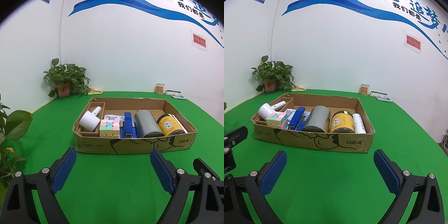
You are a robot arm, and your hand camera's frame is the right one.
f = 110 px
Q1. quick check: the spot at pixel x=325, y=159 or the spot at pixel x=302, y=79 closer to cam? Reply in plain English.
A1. Of the spot at pixel x=325, y=159 and the spot at pixel x=302, y=79, nearest the camera position is the spot at pixel x=325, y=159.

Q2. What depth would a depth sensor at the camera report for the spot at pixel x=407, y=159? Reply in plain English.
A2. The picture puts the spot at pixel x=407, y=159 at a depth of 25.7cm.

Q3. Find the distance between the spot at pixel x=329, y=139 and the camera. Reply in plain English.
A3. The camera depth at the spot at pixel x=329, y=139 is 28.4cm.

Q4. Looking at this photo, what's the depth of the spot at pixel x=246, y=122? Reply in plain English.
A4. The depth of the spot at pixel x=246, y=122 is 41.1cm.

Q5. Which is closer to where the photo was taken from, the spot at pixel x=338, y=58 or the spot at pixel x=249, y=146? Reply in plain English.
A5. Comparing how far the spot at pixel x=338, y=58 and the spot at pixel x=249, y=146 are from the camera, the nearer is the spot at pixel x=249, y=146.

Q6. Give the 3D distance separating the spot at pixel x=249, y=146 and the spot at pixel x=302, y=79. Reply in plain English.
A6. A straight line from the spot at pixel x=249, y=146 to the spot at pixel x=302, y=79 would be 89.3cm long.

